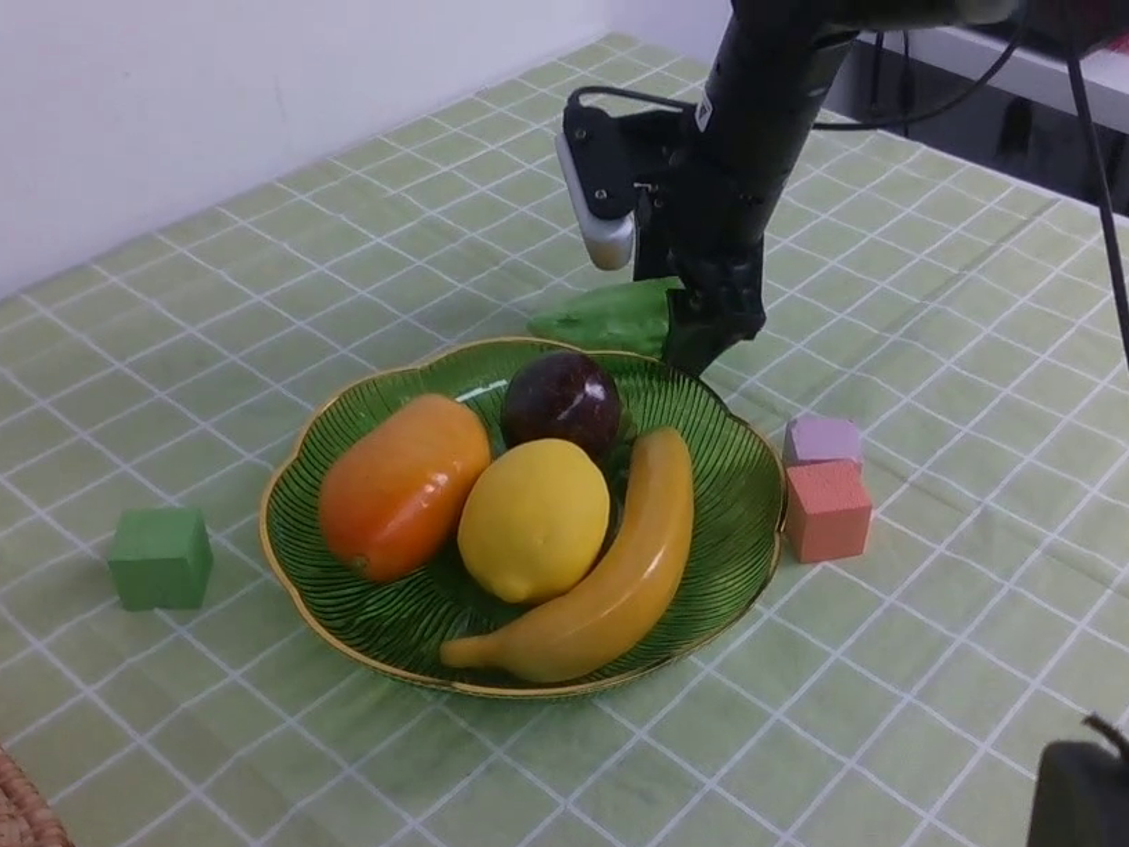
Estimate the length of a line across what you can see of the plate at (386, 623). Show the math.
True size ≈ 23.7 cm
Edges: (270, 482), (778, 557)
Apparent size = √((778 - 270)² + (557 - 482)²) = 514 px
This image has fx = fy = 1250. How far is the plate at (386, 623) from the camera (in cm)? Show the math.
Distance from the camera = focal length · true size / apparent size = 1250 · 23.7 / 514 = 57.6 cm
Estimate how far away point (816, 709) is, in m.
0.531
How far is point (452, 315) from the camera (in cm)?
74.0
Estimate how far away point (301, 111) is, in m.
0.849
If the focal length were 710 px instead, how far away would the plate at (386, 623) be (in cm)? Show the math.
Distance from the camera = focal length · true size / apparent size = 710 · 23.7 / 514 = 32.7 cm
